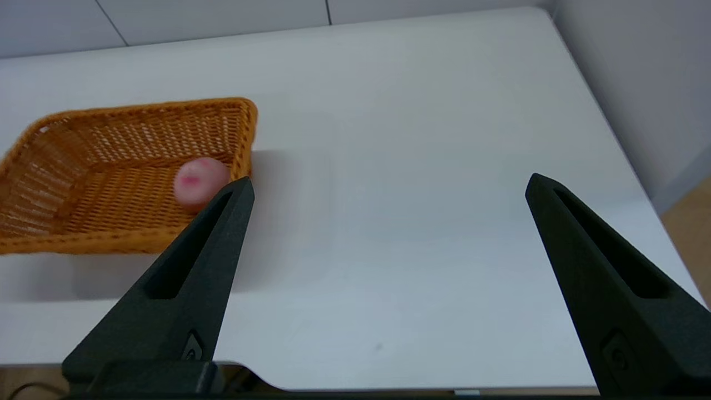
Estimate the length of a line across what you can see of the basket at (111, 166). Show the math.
Real span ≈ 17.2 cm
Edge pixels: (124, 106), (132, 253)
Span in pixels = √((132 - 124)² + (253 - 106)²) = 147 px
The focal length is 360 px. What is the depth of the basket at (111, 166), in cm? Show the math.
Depth = focal length × real span / span in pixels = 360 × 17.2 / 147 = 42.1 cm
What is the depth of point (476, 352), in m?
0.300
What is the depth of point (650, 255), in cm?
33.4
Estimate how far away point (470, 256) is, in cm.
35.2
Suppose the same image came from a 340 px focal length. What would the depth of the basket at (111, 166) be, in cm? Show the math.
Depth = focal length × real span / span in pixels = 340 × 17.2 / 147 = 39.8 cm
